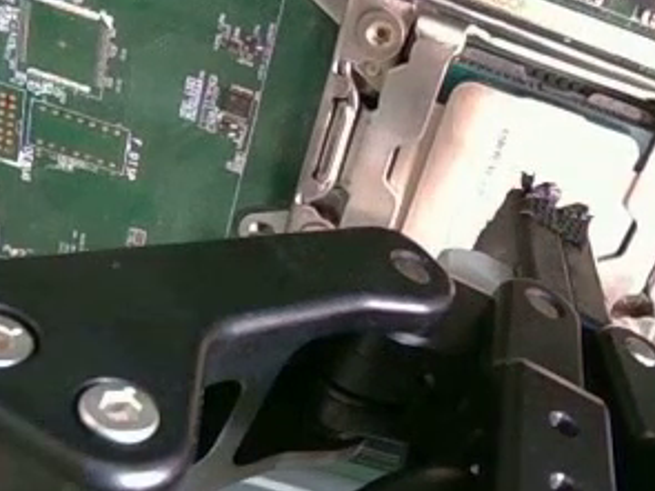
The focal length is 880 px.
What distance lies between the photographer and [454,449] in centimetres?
9.9

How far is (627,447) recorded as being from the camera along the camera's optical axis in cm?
10.2

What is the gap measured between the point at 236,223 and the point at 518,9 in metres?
0.075

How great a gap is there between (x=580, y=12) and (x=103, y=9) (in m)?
0.090

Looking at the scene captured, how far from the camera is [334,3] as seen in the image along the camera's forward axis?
0.167 metres

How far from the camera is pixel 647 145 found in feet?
0.542

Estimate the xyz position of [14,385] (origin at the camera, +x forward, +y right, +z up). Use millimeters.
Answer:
(75, -25, -11)

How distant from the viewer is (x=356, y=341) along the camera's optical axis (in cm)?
10.8

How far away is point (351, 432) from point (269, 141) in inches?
3.45

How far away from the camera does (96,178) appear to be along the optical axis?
196mm

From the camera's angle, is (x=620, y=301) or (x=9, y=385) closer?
(x=9, y=385)

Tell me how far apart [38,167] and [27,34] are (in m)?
0.028

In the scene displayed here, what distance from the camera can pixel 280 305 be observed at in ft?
0.320

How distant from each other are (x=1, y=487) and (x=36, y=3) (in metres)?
0.128

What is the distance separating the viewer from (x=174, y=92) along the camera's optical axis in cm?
18.3

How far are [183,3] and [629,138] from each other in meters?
0.088

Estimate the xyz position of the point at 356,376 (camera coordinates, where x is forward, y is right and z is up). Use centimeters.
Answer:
(11.0, 0.4, -1.6)

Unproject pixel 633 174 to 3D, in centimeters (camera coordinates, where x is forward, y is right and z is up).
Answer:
(16.7, 6.0, 1.4)

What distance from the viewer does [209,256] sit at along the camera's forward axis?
0.102 m
